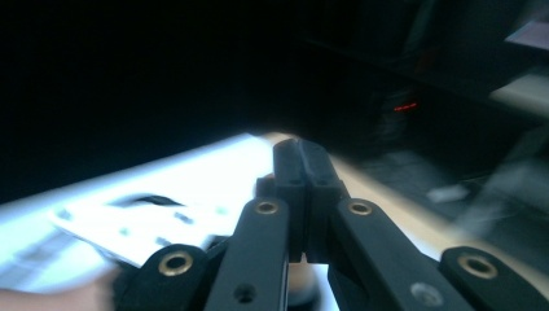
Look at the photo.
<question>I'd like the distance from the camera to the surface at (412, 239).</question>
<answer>Relative to the camera, the surface at (412, 239) sits at a depth of 46.7cm.</answer>
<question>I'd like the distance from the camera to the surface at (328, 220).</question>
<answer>Relative to the camera, the surface at (328, 220) sits at a depth of 7.8cm.</answer>
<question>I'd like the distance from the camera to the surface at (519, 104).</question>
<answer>Relative to the camera, the surface at (519, 104) sits at a depth of 95.8cm.</answer>
